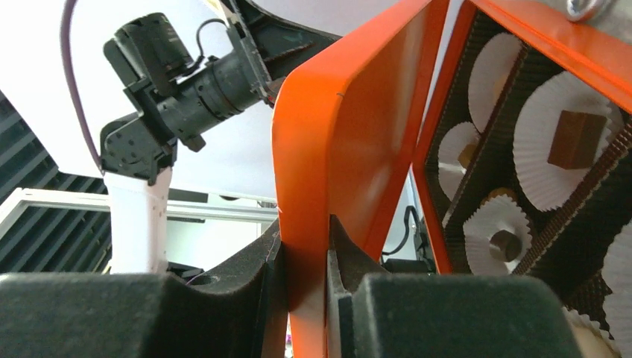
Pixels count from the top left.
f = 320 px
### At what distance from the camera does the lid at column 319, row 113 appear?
3.3 in

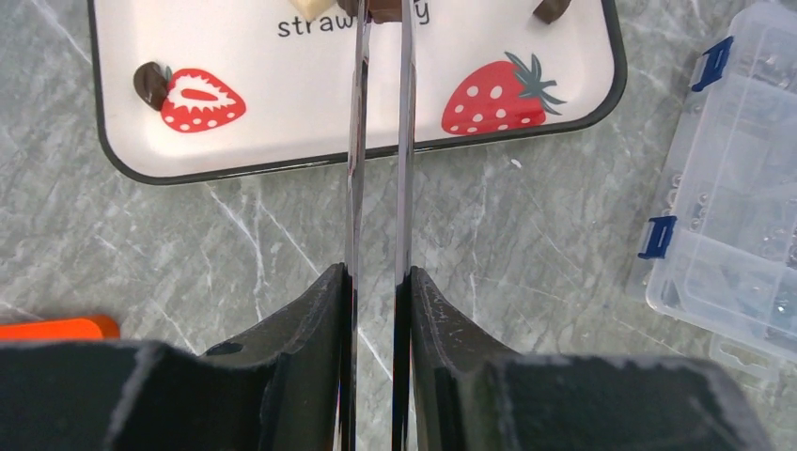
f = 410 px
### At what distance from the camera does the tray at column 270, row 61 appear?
11.2 in

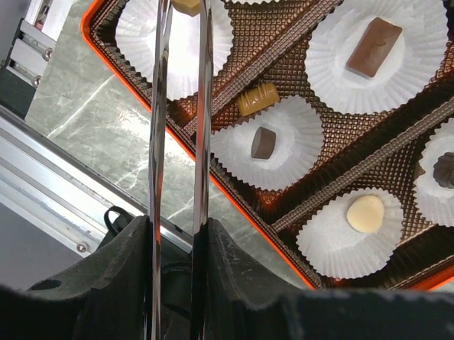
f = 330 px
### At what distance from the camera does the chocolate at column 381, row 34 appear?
9.0 in

